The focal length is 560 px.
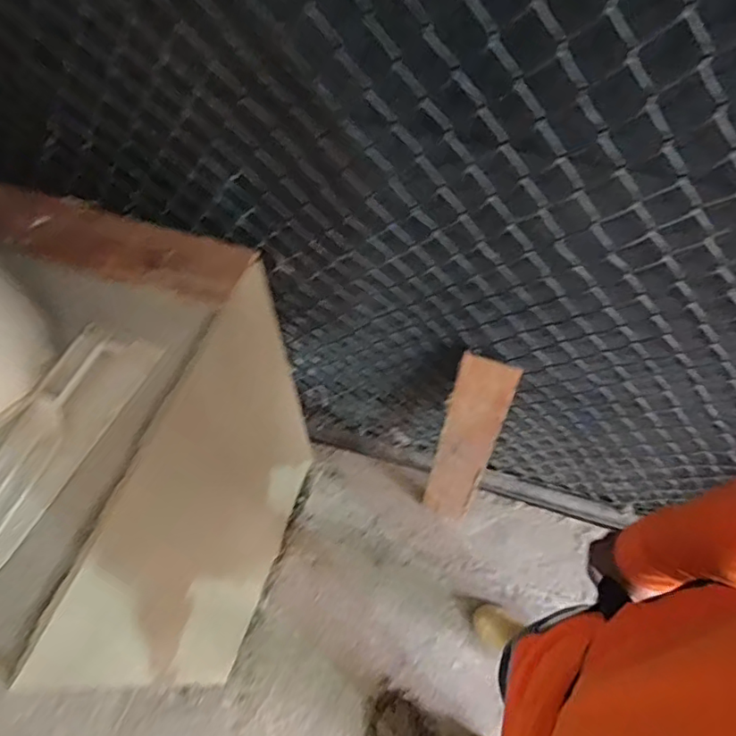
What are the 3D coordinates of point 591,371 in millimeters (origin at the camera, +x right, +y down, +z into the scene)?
(398, 4, 1004)

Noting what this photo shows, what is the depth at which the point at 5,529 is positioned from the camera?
587 mm

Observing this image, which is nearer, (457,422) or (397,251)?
(397,251)

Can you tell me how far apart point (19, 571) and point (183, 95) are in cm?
61.4

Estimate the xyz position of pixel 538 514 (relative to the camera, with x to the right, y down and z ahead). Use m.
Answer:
(0.415, 0.358, 1.387)

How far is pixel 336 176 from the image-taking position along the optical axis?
0.780 m

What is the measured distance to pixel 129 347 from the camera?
0.686 metres

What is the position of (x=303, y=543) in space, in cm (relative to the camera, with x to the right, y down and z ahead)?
(-16.0, 43.1, 138.4)

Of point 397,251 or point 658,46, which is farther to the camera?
point 397,251

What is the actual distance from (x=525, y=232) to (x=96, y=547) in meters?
0.725

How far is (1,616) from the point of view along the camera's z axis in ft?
1.814

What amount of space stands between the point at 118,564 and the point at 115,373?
29.8 centimetres

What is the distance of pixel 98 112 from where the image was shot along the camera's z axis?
0.814 metres

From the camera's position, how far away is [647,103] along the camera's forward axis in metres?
0.563

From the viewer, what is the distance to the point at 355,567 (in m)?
1.351

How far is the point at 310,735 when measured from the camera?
1196mm

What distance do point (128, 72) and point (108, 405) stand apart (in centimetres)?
45.5

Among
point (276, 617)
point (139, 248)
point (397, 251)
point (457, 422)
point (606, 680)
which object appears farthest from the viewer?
point (276, 617)

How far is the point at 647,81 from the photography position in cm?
54.6

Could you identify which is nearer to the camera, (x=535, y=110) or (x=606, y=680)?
(x=606, y=680)

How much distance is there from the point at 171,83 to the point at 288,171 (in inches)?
7.48

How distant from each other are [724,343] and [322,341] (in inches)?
28.58

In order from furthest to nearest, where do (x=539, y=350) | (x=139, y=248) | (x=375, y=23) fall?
(x=539, y=350) → (x=139, y=248) → (x=375, y=23)
